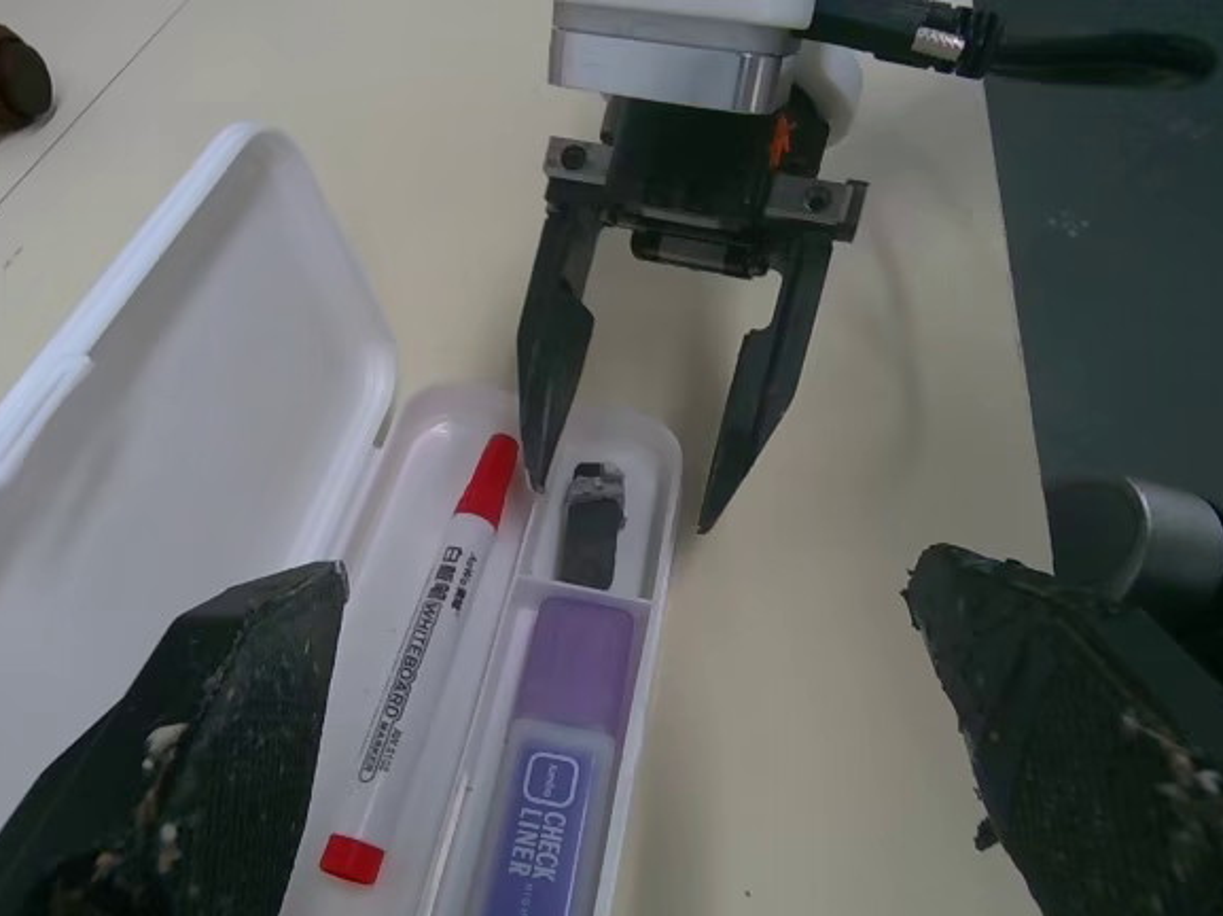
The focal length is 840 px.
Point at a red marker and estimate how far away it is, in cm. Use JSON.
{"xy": [403, 719], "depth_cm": 20.9}
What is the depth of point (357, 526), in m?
0.24
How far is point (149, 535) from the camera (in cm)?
16.6
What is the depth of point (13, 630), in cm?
13.7
